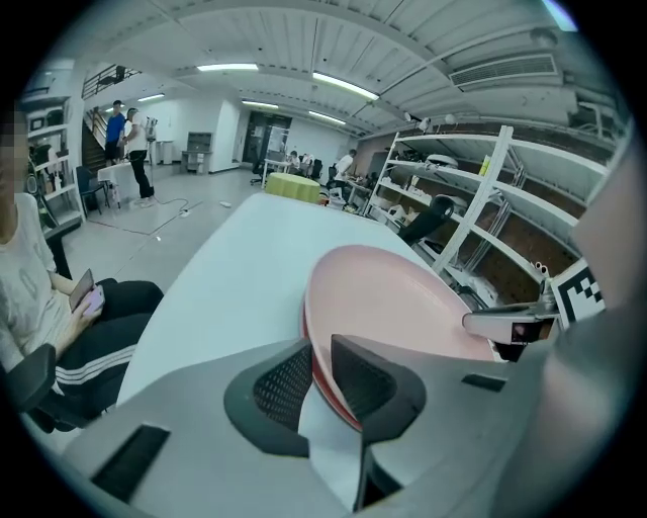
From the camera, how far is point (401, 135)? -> It's 9.9 feet away.
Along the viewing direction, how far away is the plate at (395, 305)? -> It's roughly 0.6 feet from the lens.
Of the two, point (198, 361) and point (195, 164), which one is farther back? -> Point (195, 164), by depth.
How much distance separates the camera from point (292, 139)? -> Approximately 16.2 feet.
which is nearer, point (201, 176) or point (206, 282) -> Point (206, 282).
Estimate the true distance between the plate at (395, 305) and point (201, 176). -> About 18.4 feet apart.
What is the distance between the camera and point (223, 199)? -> Its depth is about 8.2 feet.
